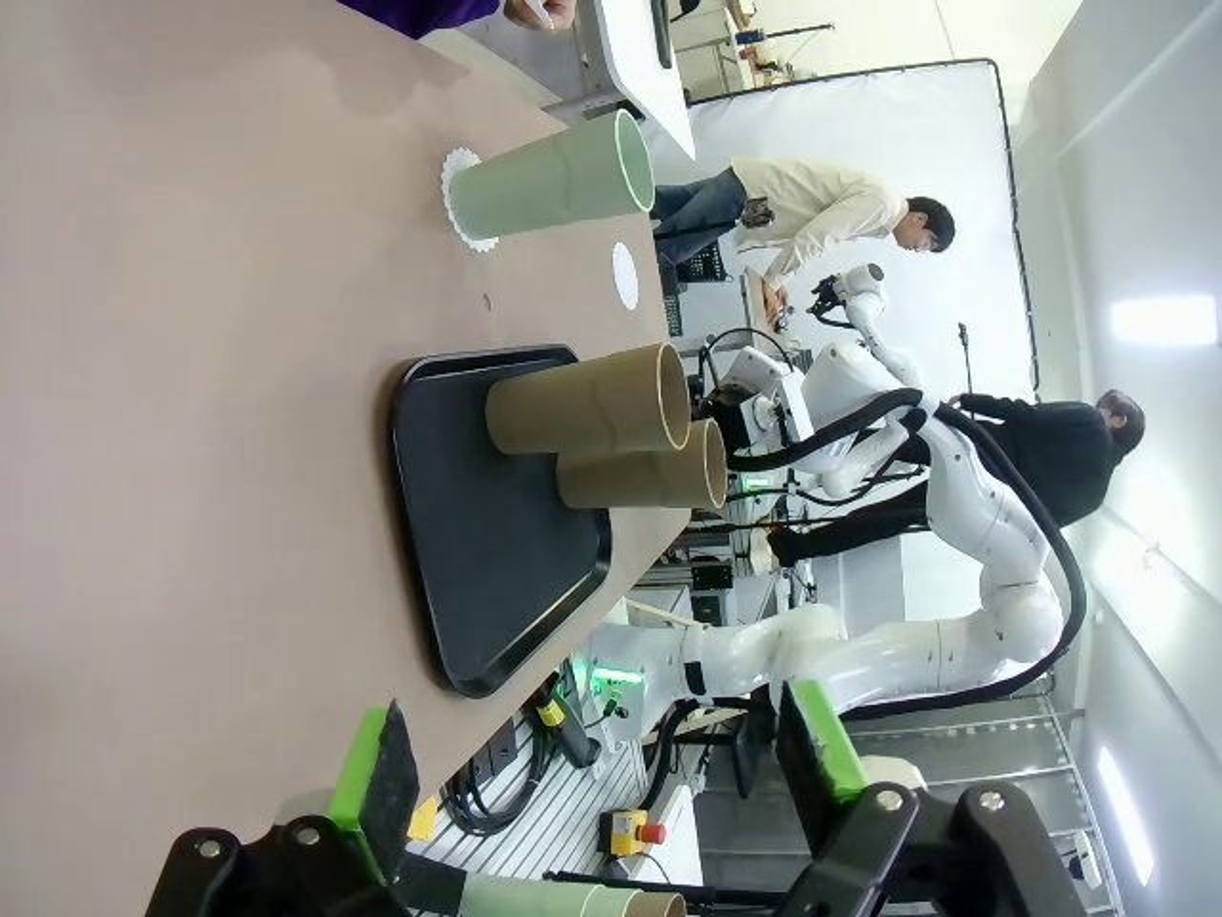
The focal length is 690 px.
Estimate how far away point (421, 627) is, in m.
0.472
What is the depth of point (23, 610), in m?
0.211
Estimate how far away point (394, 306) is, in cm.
47.5
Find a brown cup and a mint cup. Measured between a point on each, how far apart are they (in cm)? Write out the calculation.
Brown cup: at (617, 402), depth ≈ 52.0 cm
Mint cup: at (592, 170), depth ≈ 49.7 cm
Offset in the image plane ≈ 17.8 cm
Depth offset = 52.0 - 49.7 = 2.3 cm
Total distance = sqrt(offset in the image plane^2 + depth offset^2) = sqrt(17.8^2 + 2.3^2) = 17.9 cm
